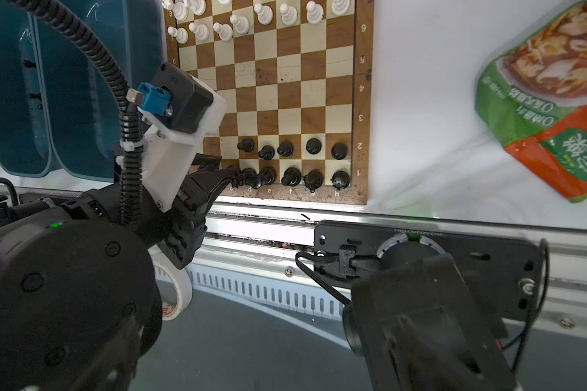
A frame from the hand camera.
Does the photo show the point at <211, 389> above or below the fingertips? Below.
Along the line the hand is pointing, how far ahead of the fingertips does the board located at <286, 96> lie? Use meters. 0.22 m.
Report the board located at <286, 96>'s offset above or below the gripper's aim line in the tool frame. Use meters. Up by 0.04 m.
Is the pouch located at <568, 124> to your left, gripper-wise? No.
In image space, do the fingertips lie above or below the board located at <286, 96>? Below.
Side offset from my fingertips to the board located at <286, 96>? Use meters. Right by 0.03 m.
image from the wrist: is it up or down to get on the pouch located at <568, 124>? Up.
